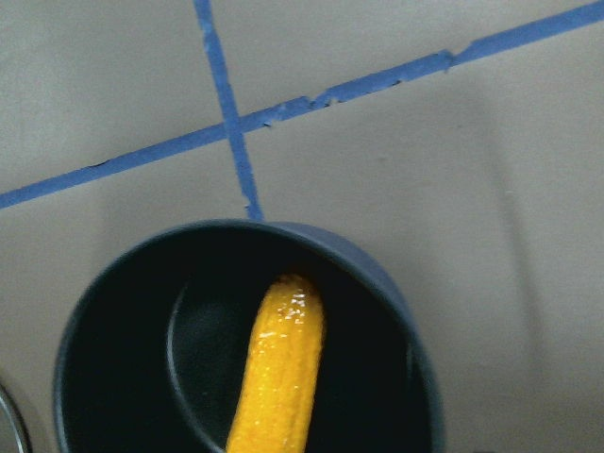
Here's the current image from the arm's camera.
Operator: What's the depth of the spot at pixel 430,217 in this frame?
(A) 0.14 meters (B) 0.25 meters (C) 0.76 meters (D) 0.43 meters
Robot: B
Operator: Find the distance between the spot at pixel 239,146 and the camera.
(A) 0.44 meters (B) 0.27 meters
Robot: B
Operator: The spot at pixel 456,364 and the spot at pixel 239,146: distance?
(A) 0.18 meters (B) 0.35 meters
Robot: A
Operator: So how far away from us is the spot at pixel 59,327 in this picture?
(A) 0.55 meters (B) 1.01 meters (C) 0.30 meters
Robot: C
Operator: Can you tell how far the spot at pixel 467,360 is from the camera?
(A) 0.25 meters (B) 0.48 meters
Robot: A
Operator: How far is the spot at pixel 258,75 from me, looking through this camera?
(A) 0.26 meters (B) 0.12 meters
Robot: A
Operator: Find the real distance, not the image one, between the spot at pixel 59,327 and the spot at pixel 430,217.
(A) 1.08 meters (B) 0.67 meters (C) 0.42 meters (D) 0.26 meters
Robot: D
